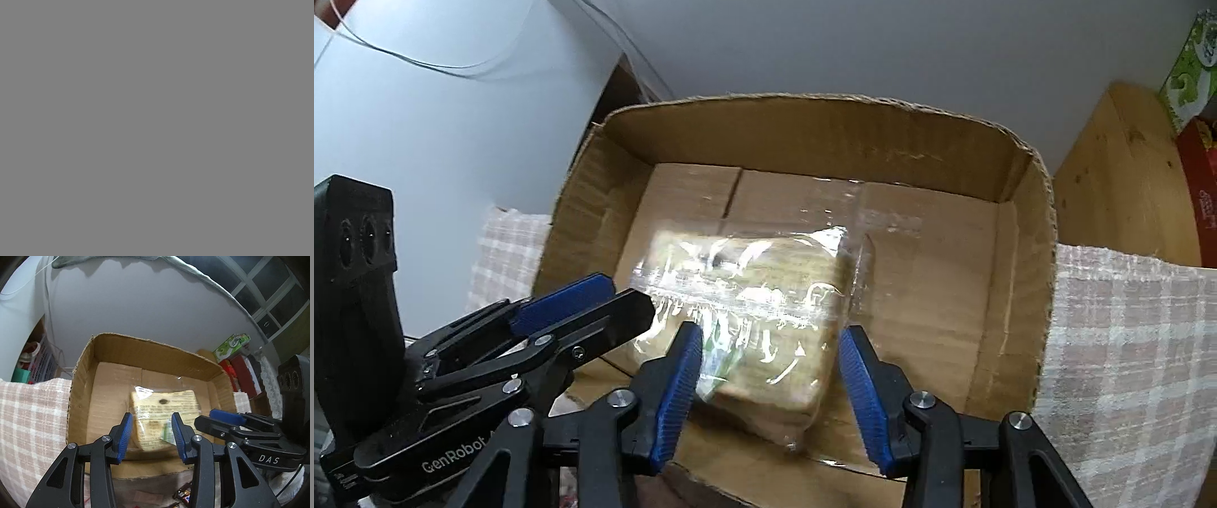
**Question:** Does the open cardboard box at pixel (146, 349) appear deeper in the image than the spot at (126, 426)? Return a boolean.
**Answer:** true

**Question:** Compared with the spot at (203, 288), is the green carton at pixel (230, 345) farther from the camera? Return a boolean.
**Answer:** true

**Question:** closer to camera: the spot at (94, 343) or the spot at (243, 405)?
**Answer:** the spot at (94, 343)

